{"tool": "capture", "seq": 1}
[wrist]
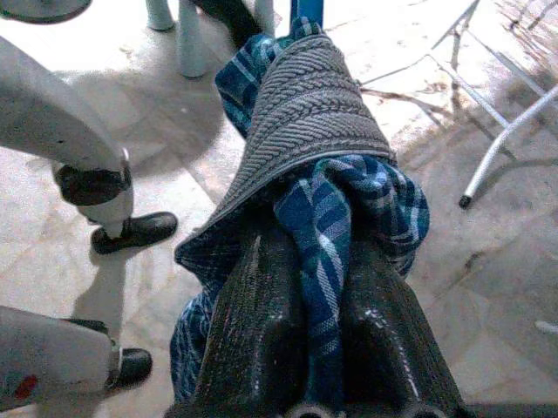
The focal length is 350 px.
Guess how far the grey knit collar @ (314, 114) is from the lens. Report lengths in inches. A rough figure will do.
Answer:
3 inches
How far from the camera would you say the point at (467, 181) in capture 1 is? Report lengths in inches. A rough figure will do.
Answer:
41 inches
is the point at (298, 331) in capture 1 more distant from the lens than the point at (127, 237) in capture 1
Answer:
nope
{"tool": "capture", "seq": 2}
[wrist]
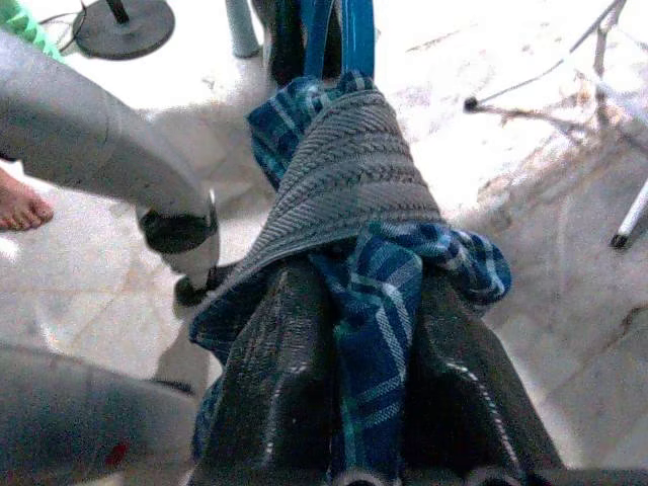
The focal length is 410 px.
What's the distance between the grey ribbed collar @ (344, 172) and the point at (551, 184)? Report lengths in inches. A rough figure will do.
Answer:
42 inches
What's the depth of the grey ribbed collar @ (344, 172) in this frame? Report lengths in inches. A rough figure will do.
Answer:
3 inches
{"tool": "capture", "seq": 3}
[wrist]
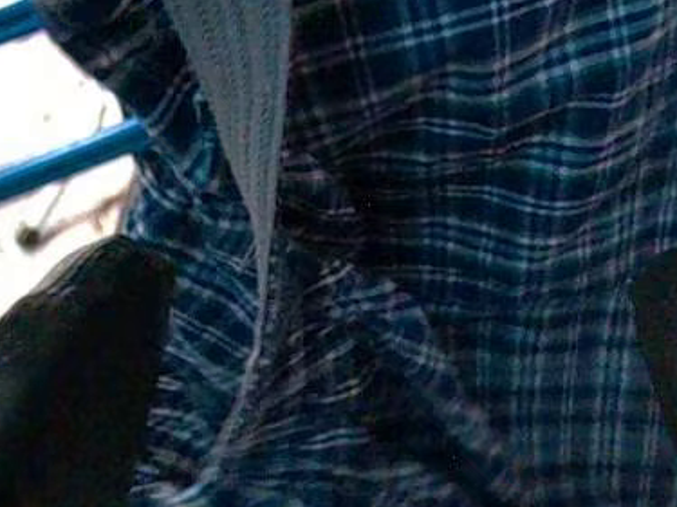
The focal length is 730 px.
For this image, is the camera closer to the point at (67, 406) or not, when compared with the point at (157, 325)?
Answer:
yep
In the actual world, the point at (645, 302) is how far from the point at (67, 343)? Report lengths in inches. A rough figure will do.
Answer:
3 inches
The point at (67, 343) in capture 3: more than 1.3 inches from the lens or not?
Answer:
yep
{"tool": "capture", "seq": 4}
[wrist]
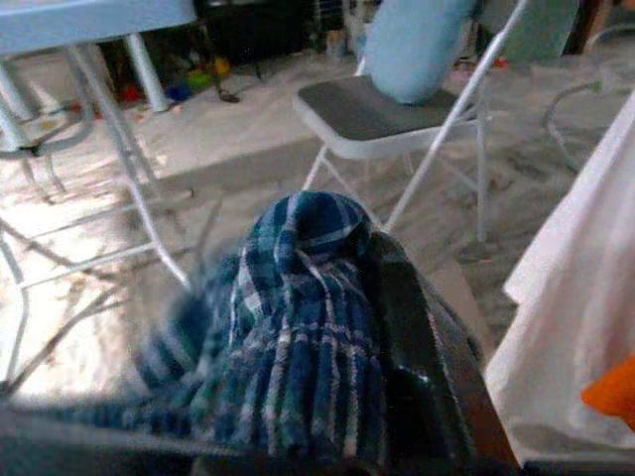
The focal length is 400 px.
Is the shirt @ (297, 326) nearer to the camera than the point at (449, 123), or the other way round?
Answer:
the shirt @ (297, 326)
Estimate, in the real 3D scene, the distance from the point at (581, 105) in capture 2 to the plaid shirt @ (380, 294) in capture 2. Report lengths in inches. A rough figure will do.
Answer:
51 inches
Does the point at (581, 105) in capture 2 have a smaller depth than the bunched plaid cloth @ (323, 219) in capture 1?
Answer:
nope
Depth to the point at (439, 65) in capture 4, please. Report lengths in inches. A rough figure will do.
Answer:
33 inches
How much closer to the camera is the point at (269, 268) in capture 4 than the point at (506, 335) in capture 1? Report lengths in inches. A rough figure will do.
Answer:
31 inches
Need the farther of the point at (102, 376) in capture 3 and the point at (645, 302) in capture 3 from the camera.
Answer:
the point at (645, 302) in capture 3
